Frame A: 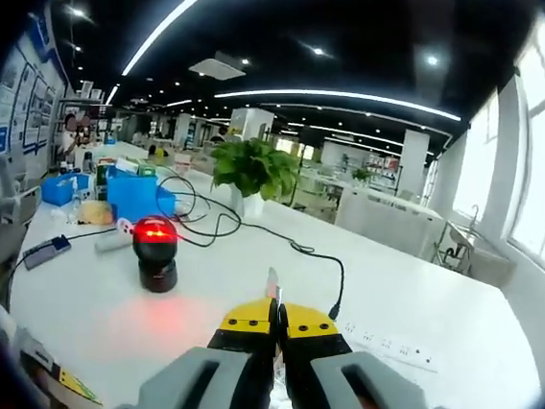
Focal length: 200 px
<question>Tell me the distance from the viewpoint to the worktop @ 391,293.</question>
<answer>~43.6 centimeters.</answer>
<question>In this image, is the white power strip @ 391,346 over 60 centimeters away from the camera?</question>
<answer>No.</answer>
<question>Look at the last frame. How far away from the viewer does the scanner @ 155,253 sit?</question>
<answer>~30.8 centimeters.</answer>
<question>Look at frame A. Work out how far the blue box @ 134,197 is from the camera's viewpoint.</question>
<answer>~49.6 centimeters.</answer>
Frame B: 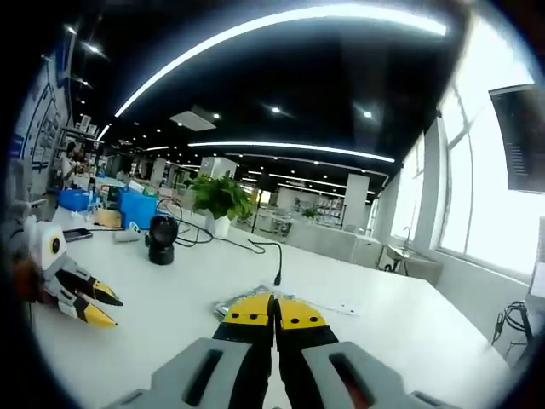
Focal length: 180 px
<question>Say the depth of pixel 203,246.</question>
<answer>~68.5 centimeters.</answer>
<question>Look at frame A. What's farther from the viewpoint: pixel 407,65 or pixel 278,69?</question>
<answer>Pixel 278,69.</answer>
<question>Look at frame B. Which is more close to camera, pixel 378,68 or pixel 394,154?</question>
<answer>Pixel 378,68.</answer>
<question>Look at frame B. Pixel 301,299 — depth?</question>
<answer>~44.3 centimeters.</answer>
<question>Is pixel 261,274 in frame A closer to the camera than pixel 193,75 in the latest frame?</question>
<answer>Yes.</answer>
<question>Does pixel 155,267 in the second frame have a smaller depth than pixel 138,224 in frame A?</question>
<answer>No.</answer>
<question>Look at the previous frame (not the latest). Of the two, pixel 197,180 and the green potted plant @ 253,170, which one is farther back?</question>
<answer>Pixel 197,180.</answer>
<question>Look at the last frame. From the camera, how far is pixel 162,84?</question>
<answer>~230.5 centimeters.</answer>
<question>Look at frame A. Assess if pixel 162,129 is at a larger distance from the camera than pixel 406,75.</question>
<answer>Yes.</answer>
